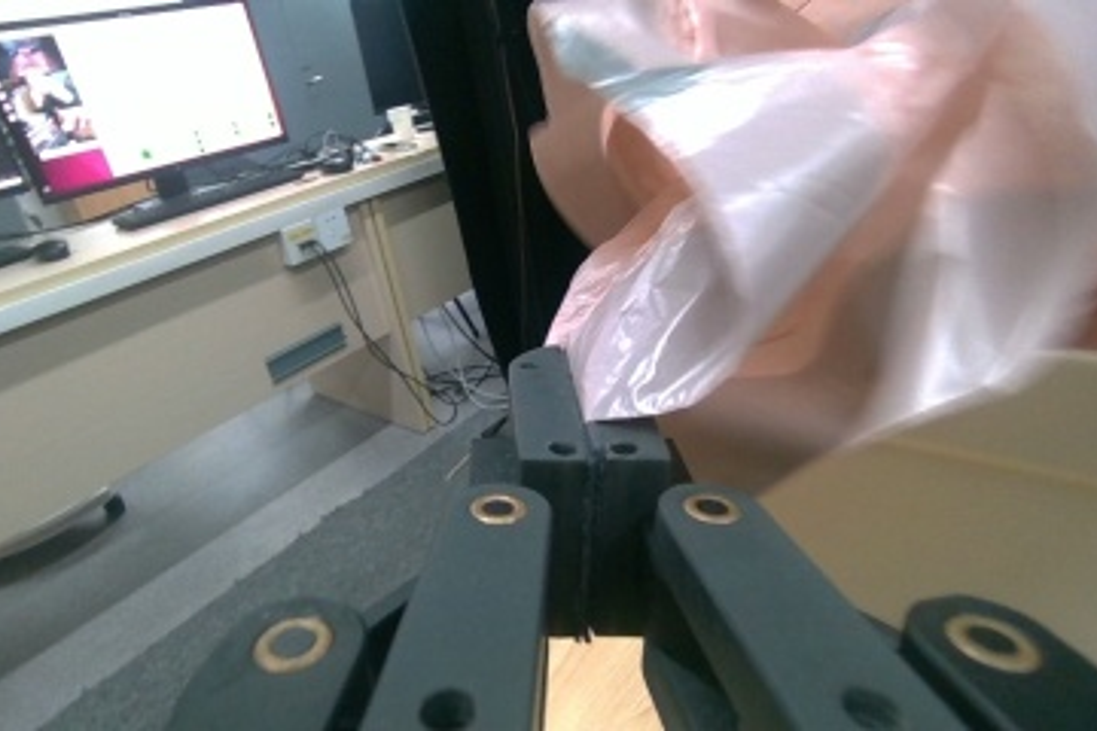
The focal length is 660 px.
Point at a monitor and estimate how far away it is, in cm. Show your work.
Location: (132, 89)
Opposite edges: (5, 118), (271, 87)
Apparent size = √((271 - 5)² + (118 - 87)²) = 268 px
Real size ≈ 59.3 cm
Depth = focal length × real size / apparent size = 660 × 59.3 / 268 = 146.0 cm
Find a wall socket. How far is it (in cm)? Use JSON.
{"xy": [315, 233], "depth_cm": 147.7}
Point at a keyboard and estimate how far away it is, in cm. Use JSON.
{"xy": [150, 211], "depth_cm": 146.0}
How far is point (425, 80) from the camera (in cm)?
134.5
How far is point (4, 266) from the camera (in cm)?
127.3
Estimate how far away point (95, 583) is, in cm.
152.0
